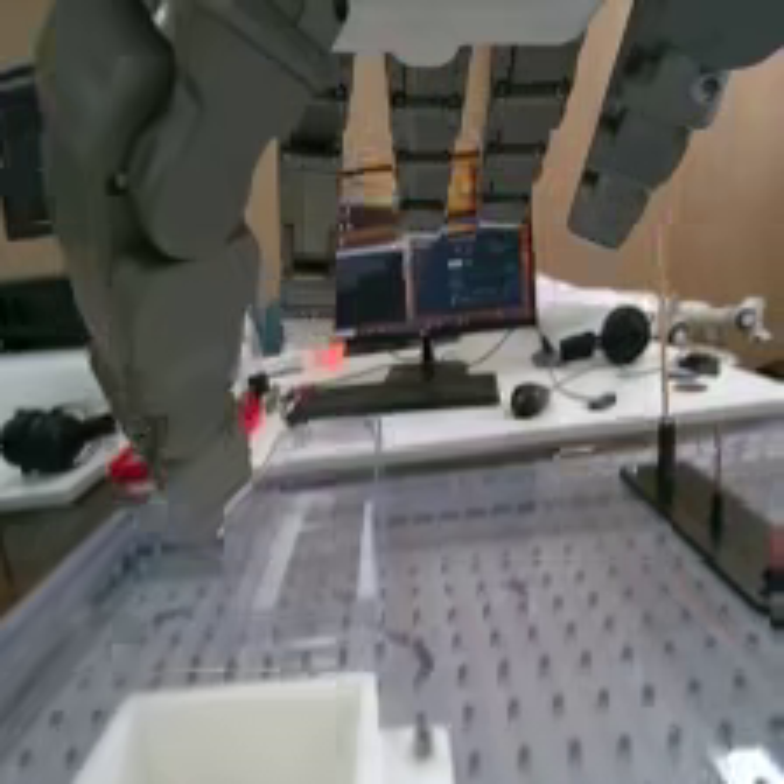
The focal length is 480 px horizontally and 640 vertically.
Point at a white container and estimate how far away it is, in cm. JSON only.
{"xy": [246, 722], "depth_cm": 19.3}
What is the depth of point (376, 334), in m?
1.142
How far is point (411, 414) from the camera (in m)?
0.938
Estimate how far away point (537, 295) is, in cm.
115.5
